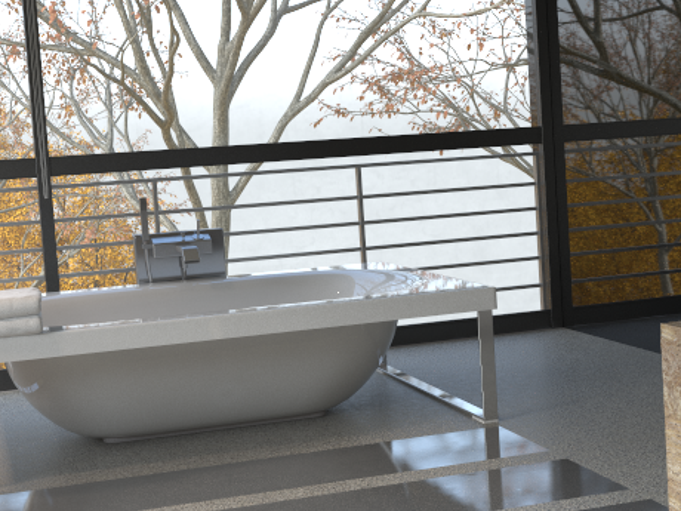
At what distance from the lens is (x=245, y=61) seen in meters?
19.6

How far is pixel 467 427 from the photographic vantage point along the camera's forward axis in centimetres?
482

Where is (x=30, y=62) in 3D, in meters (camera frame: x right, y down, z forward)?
(-1.44, -0.90, 6.15)

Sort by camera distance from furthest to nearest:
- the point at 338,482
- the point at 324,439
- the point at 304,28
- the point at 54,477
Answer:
1. the point at 304,28
2. the point at 324,439
3. the point at 54,477
4. the point at 338,482

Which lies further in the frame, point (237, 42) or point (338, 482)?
point (237, 42)

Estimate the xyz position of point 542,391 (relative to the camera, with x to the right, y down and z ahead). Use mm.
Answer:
(829, 558, 5365)

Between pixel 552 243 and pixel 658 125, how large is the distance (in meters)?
1.24

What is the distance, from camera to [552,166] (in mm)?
6928

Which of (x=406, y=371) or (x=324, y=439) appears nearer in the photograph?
(x=324, y=439)

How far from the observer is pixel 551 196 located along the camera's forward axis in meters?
6.94

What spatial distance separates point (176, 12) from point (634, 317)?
1361 centimetres

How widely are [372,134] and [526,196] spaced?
1271 mm

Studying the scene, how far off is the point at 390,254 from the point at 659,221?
279 centimetres

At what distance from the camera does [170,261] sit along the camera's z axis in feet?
19.3

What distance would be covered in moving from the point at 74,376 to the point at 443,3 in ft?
15.9

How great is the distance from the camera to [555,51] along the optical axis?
22.3 ft

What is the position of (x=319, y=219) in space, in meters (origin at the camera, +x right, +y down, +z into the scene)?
(-0.13, -0.22, 8.29)

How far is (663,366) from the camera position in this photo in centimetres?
249

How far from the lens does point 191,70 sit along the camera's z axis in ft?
26.4

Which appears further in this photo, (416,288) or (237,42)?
(237,42)

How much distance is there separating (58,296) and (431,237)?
356 centimetres

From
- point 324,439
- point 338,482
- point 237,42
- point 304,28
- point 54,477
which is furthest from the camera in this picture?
point 237,42

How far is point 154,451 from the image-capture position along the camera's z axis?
479cm
